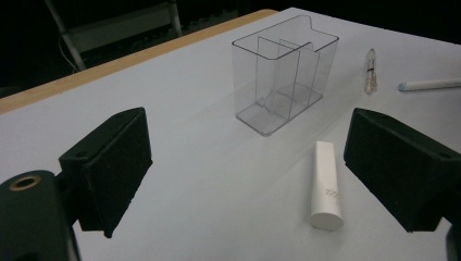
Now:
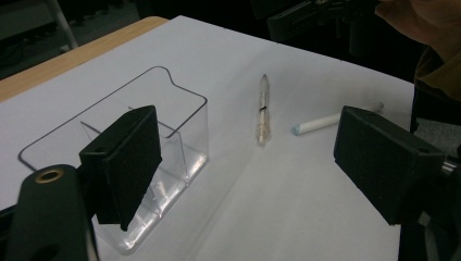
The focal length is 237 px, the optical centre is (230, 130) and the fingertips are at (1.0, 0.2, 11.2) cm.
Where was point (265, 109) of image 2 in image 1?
[372, 70]
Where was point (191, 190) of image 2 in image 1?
[310, 111]
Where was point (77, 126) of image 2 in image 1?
[257, 39]
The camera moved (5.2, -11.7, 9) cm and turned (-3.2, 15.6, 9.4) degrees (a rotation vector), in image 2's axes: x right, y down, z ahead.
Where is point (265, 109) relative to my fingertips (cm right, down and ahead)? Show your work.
Match in image 1: (372, 70)
Lens distortion: small
With the camera's turn undone = (372, 70) rotated by (3.2, -15.6, -9.4) degrees = (286, 47)
Parallax in y = 47 - 109 = -62 px
Pixels from centre = 47 - 130 = -83 px
Depth = (focal length * move down - pixels from centre * move ahead) / parallax = (237 * (-11.7) - (-83) * 9) / (-62) = (-2772.9 - (-747)) / (-62) = -2025.9 / (-62) = 32.7 cm
Right of the camera: about 4.7 cm
Down from the camera: about -3.0 cm
Offset = (right, down, depth) - fingertips = (4.7, -3.0, 32.7) - (1.0, 0.2, 11.2) = (3.7, -3.2, 21.5) cm
Between the fingers? no
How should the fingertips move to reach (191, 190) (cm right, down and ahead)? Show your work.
Match in image 1: (310, 111)
Lens distortion: small
With the camera's turn undone = (310, 111) rotated by (3.2, -15.6, -9.4) degrees = (238, 92)
Parallax in y = 92 - 190 = -98 px
Pixels from centre = 92 - 130 = -38 px
Depth = (focal length * move down - pixels from centre * move ahead) / parallax = (237 * (-11.7) - (-38) * 9) / (-98) = (-2772.9 - (-342)) / (-98) = -2430.9 / (-98) = 24.8 cm
Right of the camera = (x - centre x) * depth / focal length = (191 - 230) * 24.8 / 237 = -4.1 cm
Down from the camera = (y - centre y) * depth / focal length = (190 - 130) * 24.8 / 237 = 6.3 cm
Offset = (right, down, depth) - fingertips = (-4.1, 6.3, 24.8) - (1.0, 0.2, 11.2) = (-5.1, 6.1, 13.6) cm
Between the fingers? no
